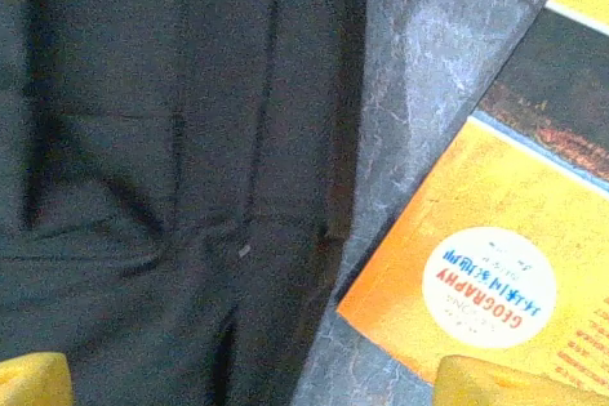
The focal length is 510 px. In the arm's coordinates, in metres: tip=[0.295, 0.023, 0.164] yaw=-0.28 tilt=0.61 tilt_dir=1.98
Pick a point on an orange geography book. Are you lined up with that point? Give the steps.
Orange geography book: pixel (505, 271)
Spot straight below the gripper: (382, 268)
Gap right in the picture ≈ 0.049 m
Gap up in the picture ≈ 0.002 m
Picture right, in the arm's axes = (cos(yaw), sin(yaw)) = (cos(-0.28), sin(-0.28)) = (0.961, -0.276)
Picture up, in the arm's axes = (-sin(yaw), cos(yaw)) = (0.276, 0.961)
Move = gap right * picture right + gap up * picture up = 0.049 * (0.961, -0.276) + 0.002 * (0.276, 0.961) = (0.048, -0.012) m
Goal = tip + move = (0.295, 0.023) + (0.048, -0.012) = (0.343, 0.011) m
Length of the move = sqrt(0.048^2 + (-0.012)^2) = 0.049 m
Lined up (within 0.02 m)? 0.049 >= 0.02, so no
